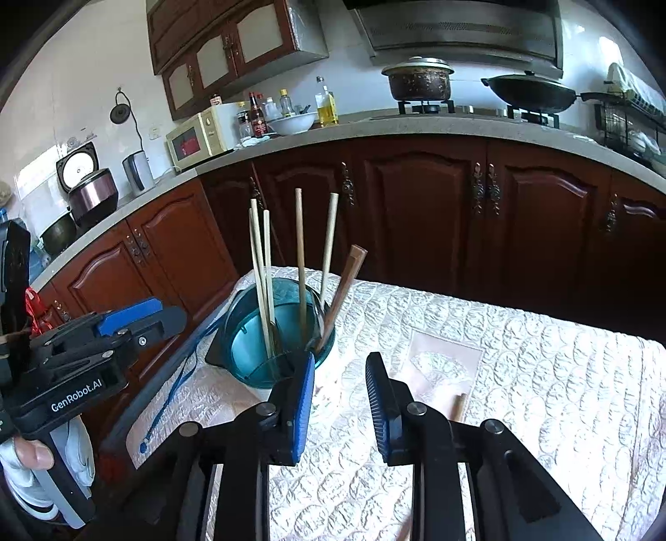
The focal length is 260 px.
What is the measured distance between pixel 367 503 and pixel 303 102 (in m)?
1.527

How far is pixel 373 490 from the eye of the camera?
208 mm

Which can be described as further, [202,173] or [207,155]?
[207,155]

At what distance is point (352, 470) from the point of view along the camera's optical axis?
0.760 ft

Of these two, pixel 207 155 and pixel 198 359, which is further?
pixel 207 155

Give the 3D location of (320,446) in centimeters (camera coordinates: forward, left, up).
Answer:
(25.9, 1.8, -17.5)

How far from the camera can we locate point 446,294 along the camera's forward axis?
85.7 cm

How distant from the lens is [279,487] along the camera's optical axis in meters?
0.222

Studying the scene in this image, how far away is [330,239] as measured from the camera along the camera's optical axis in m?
0.231

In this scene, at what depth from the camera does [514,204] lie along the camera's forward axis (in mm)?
549

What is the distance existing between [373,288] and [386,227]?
1.601 feet

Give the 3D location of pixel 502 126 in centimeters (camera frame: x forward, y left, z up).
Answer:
(42.3, -40.6, 41.2)

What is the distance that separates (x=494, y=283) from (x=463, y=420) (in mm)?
643

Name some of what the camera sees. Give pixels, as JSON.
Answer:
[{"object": "table", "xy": [562, 395]}]

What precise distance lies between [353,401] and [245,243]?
1075 mm

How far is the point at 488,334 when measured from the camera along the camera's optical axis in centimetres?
28.4

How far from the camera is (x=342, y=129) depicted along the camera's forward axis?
629 mm
